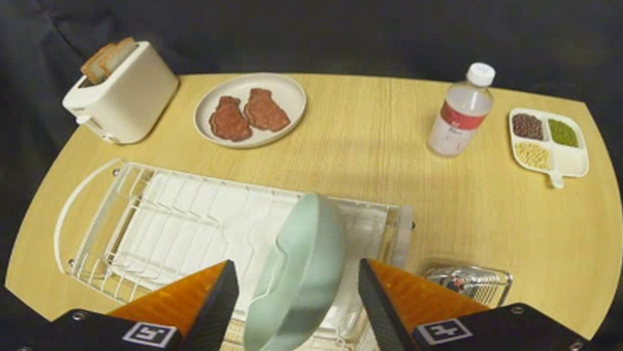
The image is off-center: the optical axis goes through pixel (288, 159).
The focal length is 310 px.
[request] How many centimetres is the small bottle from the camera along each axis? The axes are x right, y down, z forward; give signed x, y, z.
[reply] (20.9, -7.7, 30.6)
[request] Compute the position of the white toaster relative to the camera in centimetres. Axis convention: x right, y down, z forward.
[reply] (-28.8, -10.0, 46.1)
